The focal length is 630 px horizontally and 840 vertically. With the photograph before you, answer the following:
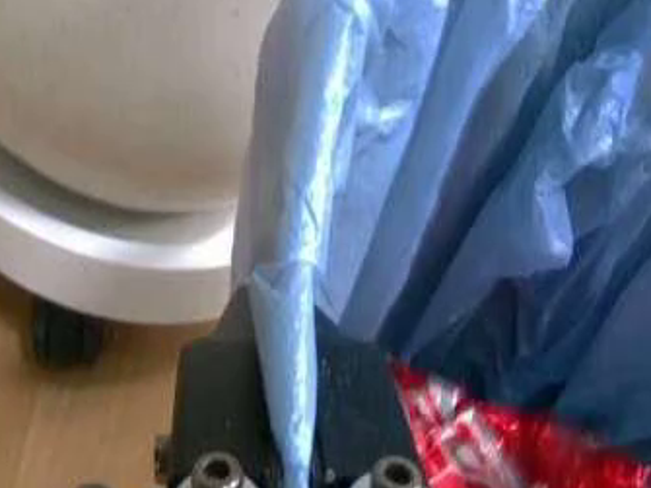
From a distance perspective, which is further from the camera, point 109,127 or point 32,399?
point 32,399

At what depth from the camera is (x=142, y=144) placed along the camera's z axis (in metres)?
0.324

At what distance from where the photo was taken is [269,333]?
0.335 feet

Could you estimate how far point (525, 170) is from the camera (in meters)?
0.211

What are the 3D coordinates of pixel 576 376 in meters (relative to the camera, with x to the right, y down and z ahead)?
(0.097, 0.040, 0.264)

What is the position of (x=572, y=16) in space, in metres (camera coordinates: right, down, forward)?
(0.068, -0.047, 0.196)

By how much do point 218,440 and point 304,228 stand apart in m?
0.030

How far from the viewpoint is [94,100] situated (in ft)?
0.999

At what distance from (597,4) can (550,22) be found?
14 millimetres

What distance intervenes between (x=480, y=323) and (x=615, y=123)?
2.83 inches

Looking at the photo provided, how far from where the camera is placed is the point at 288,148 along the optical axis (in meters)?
0.109

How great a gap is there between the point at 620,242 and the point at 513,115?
56 millimetres

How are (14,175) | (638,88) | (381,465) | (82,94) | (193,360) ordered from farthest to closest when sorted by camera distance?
(14,175)
(82,94)
(638,88)
(193,360)
(381,465)

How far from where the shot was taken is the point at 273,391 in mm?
100

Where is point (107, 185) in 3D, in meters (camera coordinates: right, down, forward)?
(-0.125, -0.025, 0.352)

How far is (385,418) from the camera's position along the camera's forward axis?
10.6 cm

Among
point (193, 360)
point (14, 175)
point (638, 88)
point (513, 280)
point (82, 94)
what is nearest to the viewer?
point (193, 360)

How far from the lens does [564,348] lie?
260mm

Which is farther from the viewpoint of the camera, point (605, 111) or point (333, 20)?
point (605, 111)

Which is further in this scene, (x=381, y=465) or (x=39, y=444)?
(x=39, y=444)

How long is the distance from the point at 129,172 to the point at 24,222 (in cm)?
8.3

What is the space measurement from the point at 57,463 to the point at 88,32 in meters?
0.235

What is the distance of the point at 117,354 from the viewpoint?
1.511 feet
